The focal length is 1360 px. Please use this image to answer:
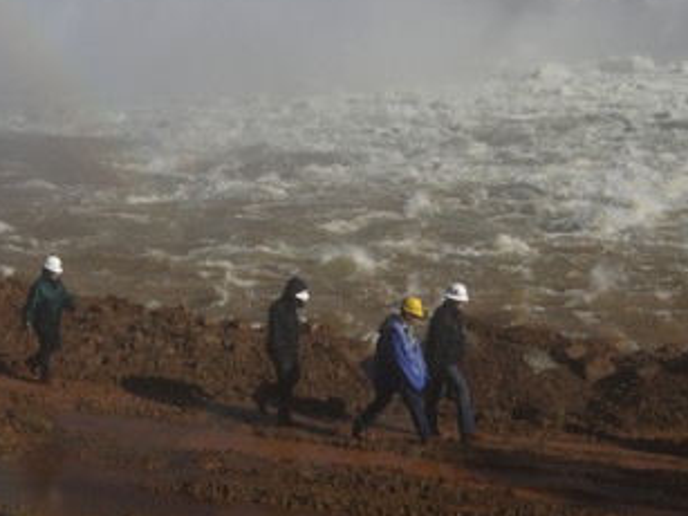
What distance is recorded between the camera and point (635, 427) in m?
9.61

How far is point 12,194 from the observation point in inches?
856

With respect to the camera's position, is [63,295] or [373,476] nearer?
[373,476]

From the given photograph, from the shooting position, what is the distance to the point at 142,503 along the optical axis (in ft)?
23.3

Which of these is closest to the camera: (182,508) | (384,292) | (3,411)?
(182,508)

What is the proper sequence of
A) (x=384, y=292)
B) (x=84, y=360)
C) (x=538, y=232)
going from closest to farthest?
(x=84, y=360), (x=384, y=292), (x=538, y=232)

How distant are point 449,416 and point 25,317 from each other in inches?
120

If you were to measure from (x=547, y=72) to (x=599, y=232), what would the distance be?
1394cm

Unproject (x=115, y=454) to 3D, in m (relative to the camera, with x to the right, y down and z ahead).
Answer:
(-1.35, 1.16, 7.94)

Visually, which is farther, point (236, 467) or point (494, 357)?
point (494, 357)

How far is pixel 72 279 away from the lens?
51.2 ft

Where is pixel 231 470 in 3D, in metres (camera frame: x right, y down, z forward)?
(-0.64, 1.21, 7.76)

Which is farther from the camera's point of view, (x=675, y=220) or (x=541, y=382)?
(x=675, y=220)

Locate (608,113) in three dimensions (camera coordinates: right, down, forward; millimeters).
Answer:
(5118, -2836, 27356)

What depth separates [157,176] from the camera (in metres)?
23.2

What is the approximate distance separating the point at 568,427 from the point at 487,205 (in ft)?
35.5

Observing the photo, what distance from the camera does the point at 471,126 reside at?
26.7m

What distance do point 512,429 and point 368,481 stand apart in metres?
1.93

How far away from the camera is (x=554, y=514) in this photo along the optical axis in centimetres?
719

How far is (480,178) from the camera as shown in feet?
72.3

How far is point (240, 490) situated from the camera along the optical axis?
7388mm

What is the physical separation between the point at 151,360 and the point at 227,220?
29.5ft

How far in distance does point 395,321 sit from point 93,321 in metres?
3.42
